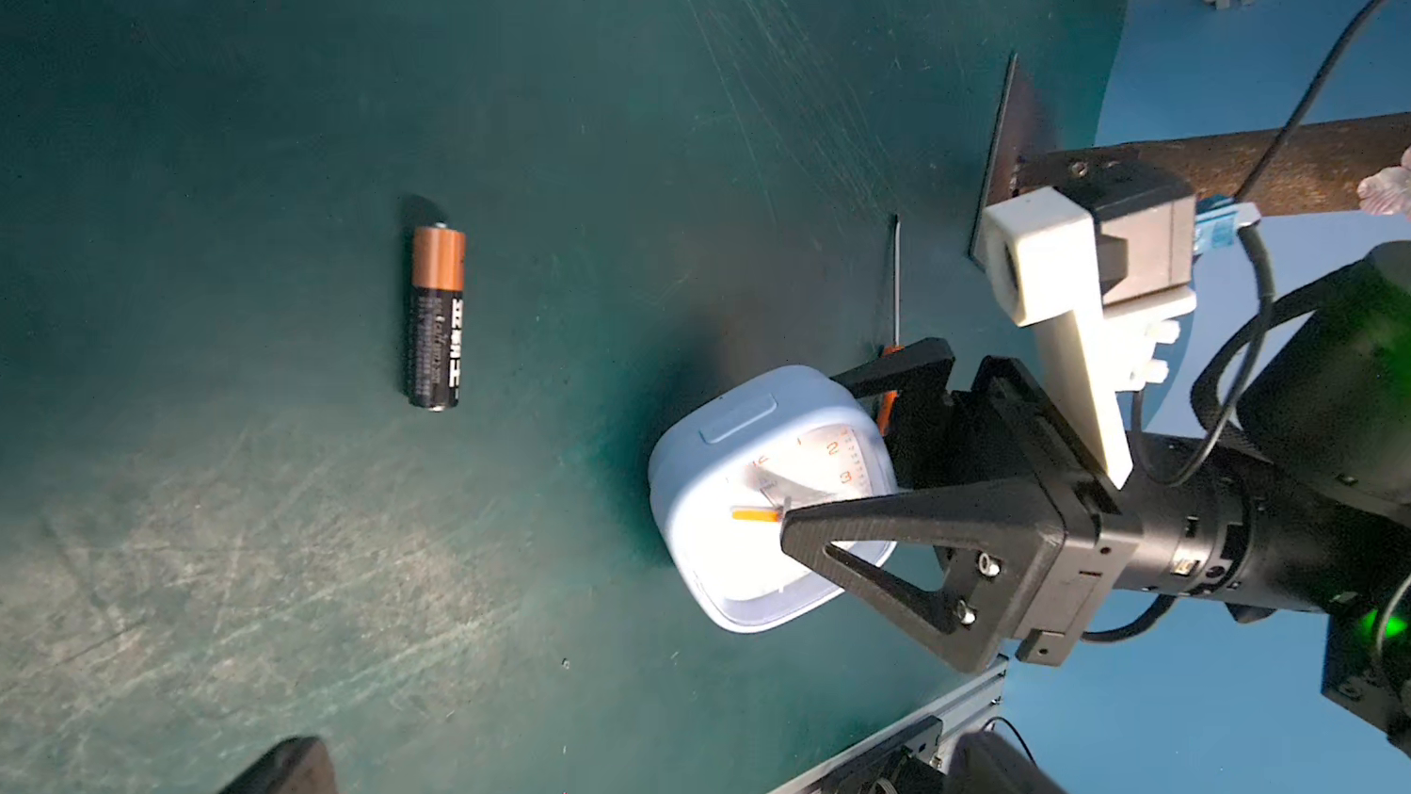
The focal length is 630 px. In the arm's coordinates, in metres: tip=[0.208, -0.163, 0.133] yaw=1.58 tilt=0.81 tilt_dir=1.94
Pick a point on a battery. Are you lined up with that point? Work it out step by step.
Battery: pixel (435, 315)
Spot straight below the gripper: (348, 504)
Gap right in the picture ~ 0.025 m
Gap up in the picture ~ 0.049 m
Picture right, in the arm's axes = (cos(yaw), sin(yaw)) = (cos(1.58), sin(1.58)) = (-0.009, 1.000)
Picture up, in the arm's axes = (-sin(yaw), cos(yaw)) = (-1.000, -0.009)
Move = gap right * picture right + gap up * picture up = 0.025 * (-0.009, 1.000) + 0.049 * (-1.000, -0.009) = (-0.049, 0.025) m
New position = tip + move = (0.208, -0.163) + (-0.049, 0.025) = (0.159, -0.138) m
Distance to move = sqrt((-0.049)**2 + 0.025**2) = 0.055 m
Lined up (within 0.02 m)? 0.055 >= 0.02, so no
